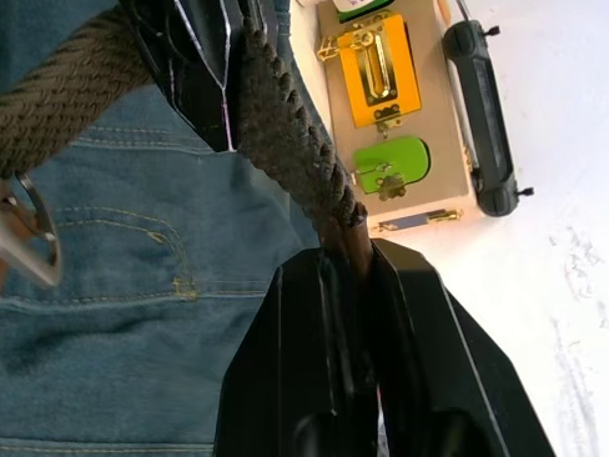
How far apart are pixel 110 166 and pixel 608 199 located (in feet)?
1.821

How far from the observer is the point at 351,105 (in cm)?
55.8

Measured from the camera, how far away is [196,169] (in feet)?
0.985

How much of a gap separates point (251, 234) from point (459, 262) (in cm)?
36.4

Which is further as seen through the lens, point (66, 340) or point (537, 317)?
point (537, 317)

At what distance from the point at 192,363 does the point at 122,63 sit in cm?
17.4

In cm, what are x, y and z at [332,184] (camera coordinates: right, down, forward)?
(0.5, -0.8, 8.8)

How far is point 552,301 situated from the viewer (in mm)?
563

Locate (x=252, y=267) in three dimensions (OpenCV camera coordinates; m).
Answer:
(-0.033, 0.025, 0.318)

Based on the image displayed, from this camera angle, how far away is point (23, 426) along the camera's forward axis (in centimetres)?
17.3

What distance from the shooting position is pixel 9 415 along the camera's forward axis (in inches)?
6.67

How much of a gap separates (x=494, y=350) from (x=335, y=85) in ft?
1.768

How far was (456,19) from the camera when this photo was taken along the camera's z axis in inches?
26.05

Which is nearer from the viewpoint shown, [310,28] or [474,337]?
[474,337]

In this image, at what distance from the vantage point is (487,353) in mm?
64

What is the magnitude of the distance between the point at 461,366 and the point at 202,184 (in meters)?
0.258

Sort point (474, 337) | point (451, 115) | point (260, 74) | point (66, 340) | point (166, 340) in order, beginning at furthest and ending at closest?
point (451, 115)
point (166, 340)
point (66, 340)
point (260, 74)
point (474, 337)

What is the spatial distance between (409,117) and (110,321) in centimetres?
40.9

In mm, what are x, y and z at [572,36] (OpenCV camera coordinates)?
(335, -239, 611)

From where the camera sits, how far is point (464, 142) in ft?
1.704

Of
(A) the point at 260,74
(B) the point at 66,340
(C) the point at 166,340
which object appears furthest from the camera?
(C) the point at 166,340

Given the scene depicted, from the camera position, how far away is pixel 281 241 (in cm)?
34.9

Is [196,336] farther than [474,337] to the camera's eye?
Yes
